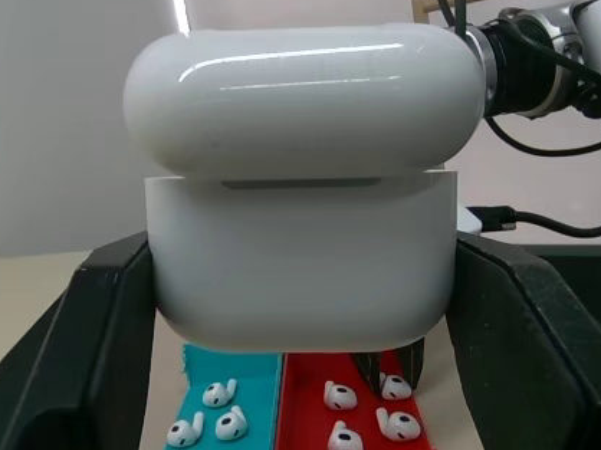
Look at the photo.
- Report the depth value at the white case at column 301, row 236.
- 8.7 cm
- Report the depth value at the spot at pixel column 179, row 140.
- 7.4 cm
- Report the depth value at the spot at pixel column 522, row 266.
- 7.9 cm
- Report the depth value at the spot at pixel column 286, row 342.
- 9.2 cm
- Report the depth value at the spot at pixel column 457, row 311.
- 9.3 cm
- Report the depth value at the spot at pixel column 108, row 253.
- 8.4 cm
